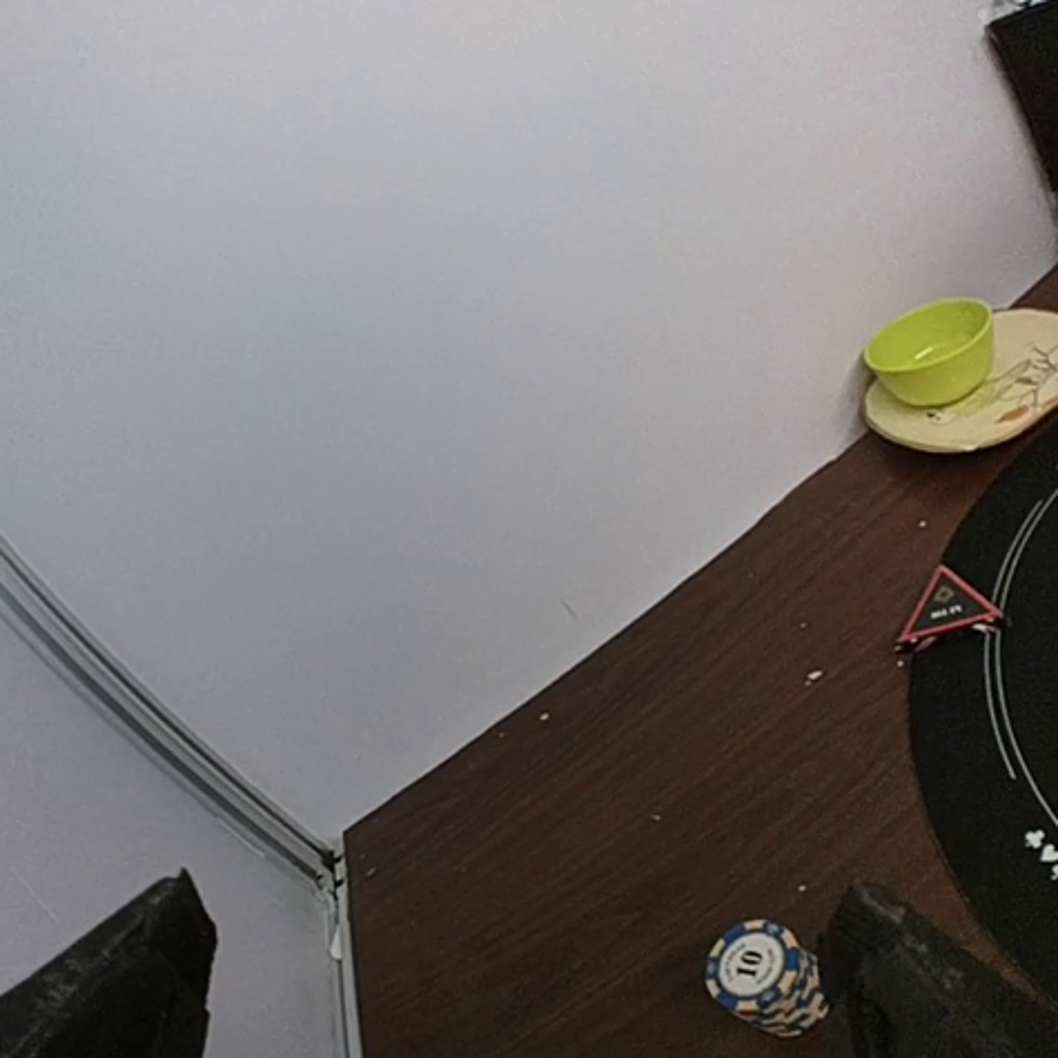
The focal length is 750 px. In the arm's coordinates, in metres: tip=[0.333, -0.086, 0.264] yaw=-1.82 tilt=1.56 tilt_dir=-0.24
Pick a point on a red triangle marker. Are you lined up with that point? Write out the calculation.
Red triangle marker: at (949, 606)
Where the gripper would land if lowered straight down: below the image
Gap right in the image ~ 0.148 m
Gap up in the image ~ 0.267 m
Image right, in the arm's axes = (cos(yaw), sin(yaw)) = (cos(-1.82), sin(-1.82)) = (-0.247, -0.969)
Image up, in the arm's axes = (-sin(yaw), cos(yaw)) = (0.969, -0.247)
Move = gap right * image right + gap up * image up = 0.148 * (-0.247, -0.969) + 0.267 * (0.969, -0.247) = (0.222, -0.209) m
Goal = tip + move = (0.333, -0.086) + (0.222, -0.209) = (0.555, -0.295) m
Length of the move = sqrt(0.222**2 + (-0.209)**2) = 0.305 m
Lined up (within 0.02 m)? 0.305 >= 0.02, so no
